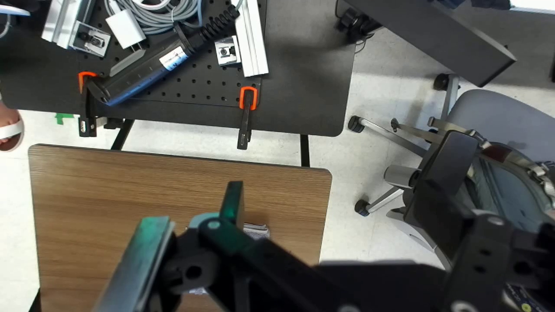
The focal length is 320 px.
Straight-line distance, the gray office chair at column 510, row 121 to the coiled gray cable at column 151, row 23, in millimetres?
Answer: about 944 millimeters
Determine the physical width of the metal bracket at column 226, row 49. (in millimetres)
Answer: about 43 millimeters
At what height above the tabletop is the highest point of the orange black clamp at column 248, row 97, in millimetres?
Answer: about 69 millimeters
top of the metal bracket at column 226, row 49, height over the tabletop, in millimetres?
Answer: about 20 millimeters
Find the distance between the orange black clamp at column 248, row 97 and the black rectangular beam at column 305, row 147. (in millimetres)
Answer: about 481 millimeters
